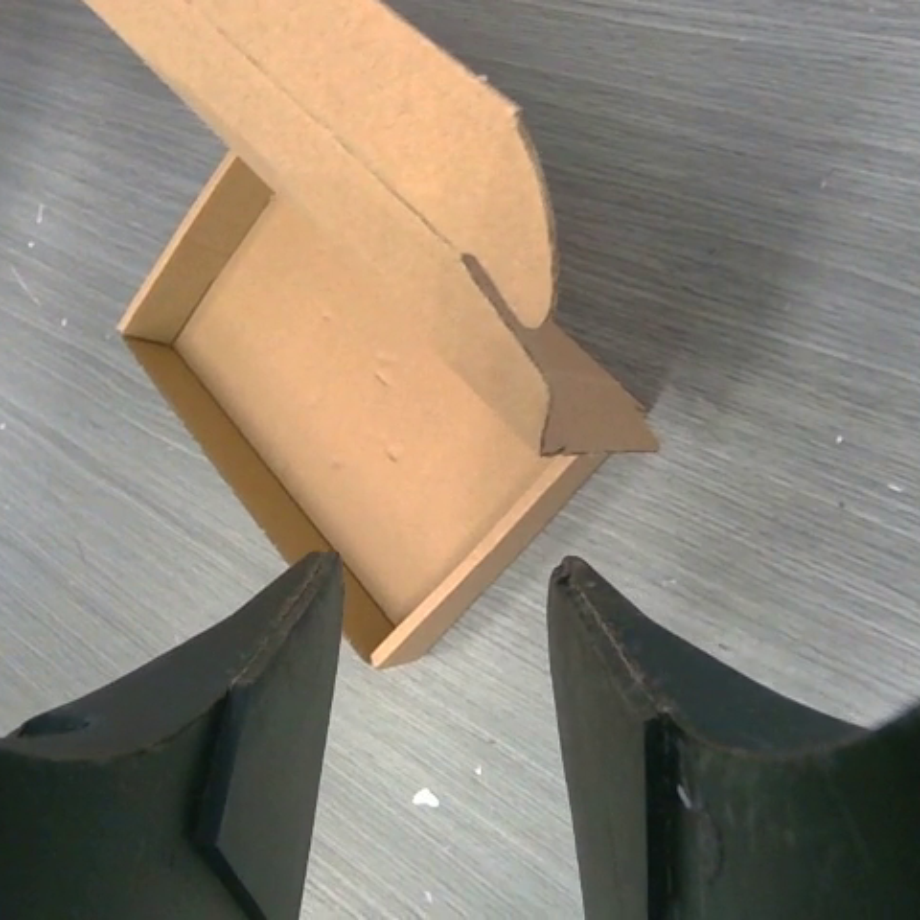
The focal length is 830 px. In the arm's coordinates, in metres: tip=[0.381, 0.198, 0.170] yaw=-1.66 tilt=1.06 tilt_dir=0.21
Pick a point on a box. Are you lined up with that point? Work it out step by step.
Box: pixel (401, 413)
Going straight down, the gripper lands at: (653, 568)
Error right in the image ≈ -0.100 m
Error up in the image ≈ 0.062 m
Image right, in the arm's axes = (cos(yaw), sin(yaw)) = (cos(-1.66), sin(-1.66)) = (-0.089, -0.996)
Image up, in the arm's axes = (-sin(yaw), cos(yaw)) = (0.996, -0.089)
Move = error right × image right + error up × image up = -0.100 × (-0.089, -0.996) + 0.062 × (0.996, -0.089) = (0.071, 0.094) m
Target = tip + move = (0.381, 0.198) + (0.071, 0.094) = (0.452, 0.292) m
Distance to move = √(0.071² + 0.094²) = 0.118 m
Lined up (within 0.02 m)? 0.118 ≥ 0.02, so no
